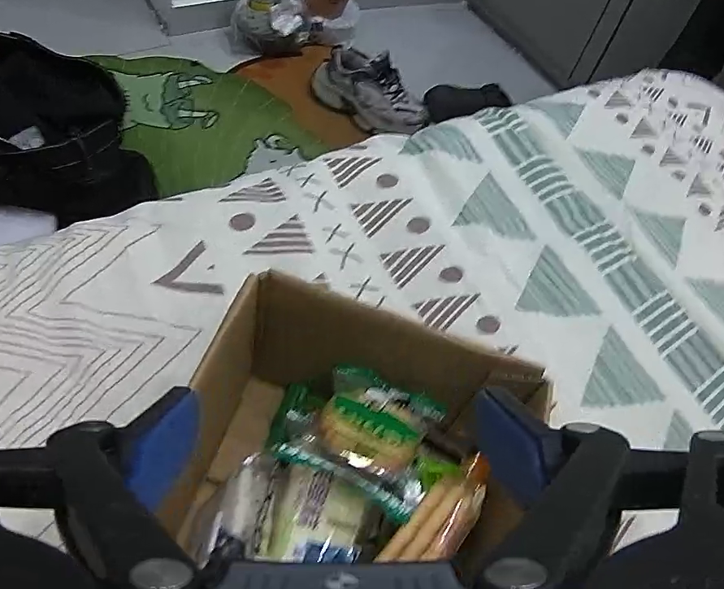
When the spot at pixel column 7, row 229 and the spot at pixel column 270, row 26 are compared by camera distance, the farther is the spot at pixel column 270, row 26.
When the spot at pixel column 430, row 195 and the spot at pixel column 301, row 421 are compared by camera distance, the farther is the spot at pixel column 430, row 195.
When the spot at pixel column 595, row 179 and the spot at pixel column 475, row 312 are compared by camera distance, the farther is the spot at pixel column 595, row 179.
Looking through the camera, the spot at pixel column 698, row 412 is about 40.1 cm away.
